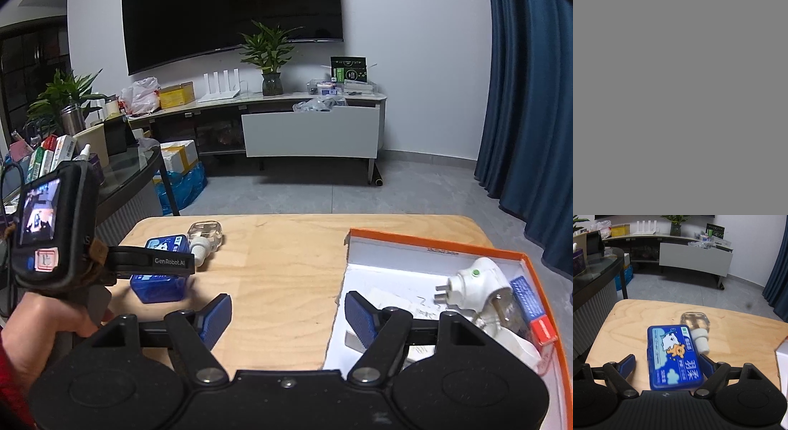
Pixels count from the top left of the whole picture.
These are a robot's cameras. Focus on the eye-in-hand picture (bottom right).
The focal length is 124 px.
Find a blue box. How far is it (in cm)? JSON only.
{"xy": [674, 357], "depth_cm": 13.4}
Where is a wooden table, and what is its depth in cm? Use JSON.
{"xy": [627, 321], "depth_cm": 21.3}
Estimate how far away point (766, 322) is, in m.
0.245
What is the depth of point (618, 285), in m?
0.923
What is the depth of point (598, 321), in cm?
34.3
